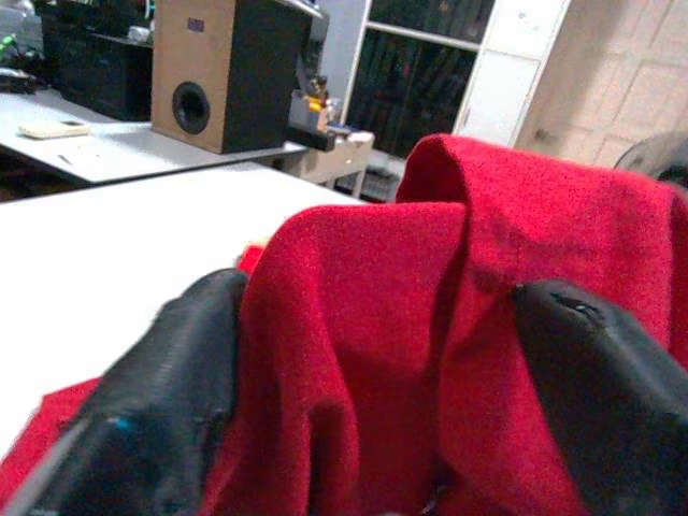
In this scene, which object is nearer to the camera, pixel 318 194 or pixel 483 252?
pixel 483 252

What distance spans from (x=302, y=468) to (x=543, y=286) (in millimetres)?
60

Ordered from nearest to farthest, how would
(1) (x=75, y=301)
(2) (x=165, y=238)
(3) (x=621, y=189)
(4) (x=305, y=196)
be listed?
(3) (x=621, y=189) → (1) (x=75, y=301) → (2) (x=165, y=238) → (4) (x=305, y=196)

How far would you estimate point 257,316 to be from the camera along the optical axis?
88 millimetres

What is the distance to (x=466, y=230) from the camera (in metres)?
0.10

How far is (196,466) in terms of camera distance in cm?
6.3

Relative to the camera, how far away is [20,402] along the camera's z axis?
0.30m

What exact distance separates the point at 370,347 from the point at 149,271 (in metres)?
0.46

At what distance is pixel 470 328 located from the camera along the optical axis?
100 mm

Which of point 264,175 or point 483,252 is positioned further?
point 264,175

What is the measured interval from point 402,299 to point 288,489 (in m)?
0.05

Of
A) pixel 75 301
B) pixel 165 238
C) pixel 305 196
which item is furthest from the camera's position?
pixel 305 196

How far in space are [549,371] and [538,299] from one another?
1.4 cm

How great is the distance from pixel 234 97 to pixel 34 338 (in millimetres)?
693

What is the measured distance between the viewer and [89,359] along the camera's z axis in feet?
1.17

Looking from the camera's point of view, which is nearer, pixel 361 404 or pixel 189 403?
pixel 189 403

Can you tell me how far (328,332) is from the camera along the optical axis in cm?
9.4

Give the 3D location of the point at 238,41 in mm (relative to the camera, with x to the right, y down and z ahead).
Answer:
(-227, -448, 890)

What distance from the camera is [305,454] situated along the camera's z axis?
0.279 feet

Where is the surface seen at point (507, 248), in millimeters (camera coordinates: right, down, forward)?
(38, -2, 104)

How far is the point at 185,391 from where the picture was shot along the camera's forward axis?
62 millimetres

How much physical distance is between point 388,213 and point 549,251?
4.3 centimetres

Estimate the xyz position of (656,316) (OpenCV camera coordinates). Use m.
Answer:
(0.077, 0.014, 0.109)
